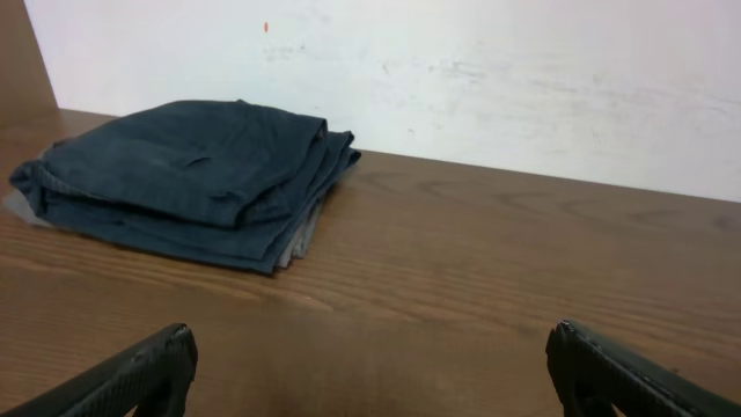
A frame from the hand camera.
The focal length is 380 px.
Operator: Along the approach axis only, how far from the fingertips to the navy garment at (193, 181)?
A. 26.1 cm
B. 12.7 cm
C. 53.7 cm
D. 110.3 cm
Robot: A
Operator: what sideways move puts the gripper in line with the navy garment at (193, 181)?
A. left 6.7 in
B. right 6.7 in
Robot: A
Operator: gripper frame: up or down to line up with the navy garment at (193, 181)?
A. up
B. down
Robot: B
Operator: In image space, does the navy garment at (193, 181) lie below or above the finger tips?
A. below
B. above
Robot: B
